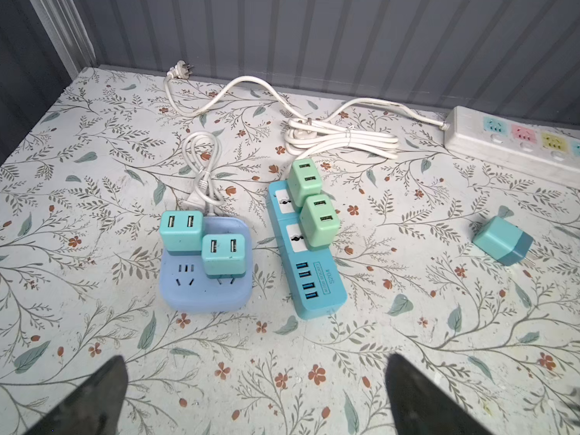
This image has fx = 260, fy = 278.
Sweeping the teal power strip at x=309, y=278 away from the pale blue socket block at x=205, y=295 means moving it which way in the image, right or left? right
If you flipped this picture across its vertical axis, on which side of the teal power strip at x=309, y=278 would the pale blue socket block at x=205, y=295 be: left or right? right
